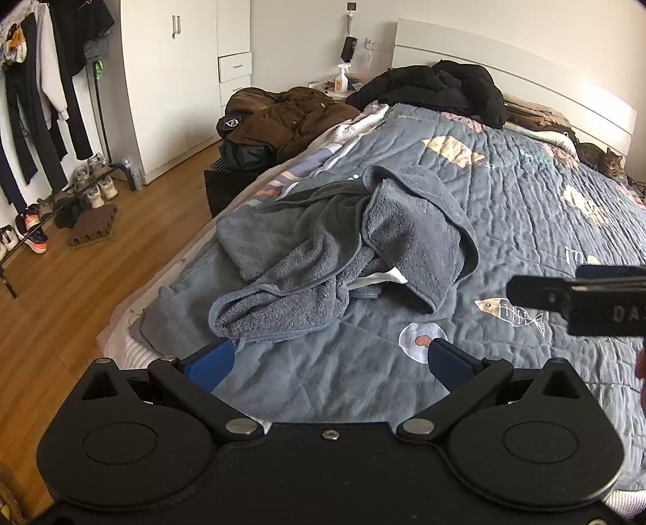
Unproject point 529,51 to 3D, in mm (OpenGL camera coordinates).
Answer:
(1185, 1270, -1144)

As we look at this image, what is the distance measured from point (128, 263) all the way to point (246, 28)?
6.239 ft

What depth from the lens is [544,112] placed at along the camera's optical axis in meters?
1.150

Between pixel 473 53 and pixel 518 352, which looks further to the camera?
pixel 473 53

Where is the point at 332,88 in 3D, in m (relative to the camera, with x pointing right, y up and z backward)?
(0.015, 1.122, -1.676)

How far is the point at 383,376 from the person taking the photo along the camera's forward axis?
1.112ft

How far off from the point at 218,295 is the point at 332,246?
0.171m

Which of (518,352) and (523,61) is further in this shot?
(523,61)

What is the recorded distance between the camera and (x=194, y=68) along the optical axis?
148.4 cm

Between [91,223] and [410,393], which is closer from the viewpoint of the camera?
[410,393]

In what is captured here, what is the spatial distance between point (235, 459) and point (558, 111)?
6.893 ft

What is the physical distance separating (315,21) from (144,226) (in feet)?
5.707

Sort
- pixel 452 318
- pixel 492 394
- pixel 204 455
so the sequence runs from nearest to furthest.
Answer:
pixel 204 455 < pixel 492 394 < pixel 452 318

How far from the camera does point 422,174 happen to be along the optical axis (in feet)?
1.546

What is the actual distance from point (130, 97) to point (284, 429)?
1.813 m

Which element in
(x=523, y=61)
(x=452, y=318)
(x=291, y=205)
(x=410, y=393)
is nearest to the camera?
(x=410, y=393)

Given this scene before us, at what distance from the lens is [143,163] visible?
147.5 centimetres

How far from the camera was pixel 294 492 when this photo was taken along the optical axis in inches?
1.67

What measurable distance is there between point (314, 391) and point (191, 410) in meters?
0.287

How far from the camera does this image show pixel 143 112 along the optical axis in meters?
1.309

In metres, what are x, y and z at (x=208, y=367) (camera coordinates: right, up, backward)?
(-0.051, -0.043, -0.115)

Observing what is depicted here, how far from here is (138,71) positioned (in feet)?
3.694

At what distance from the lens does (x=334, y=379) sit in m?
0.340
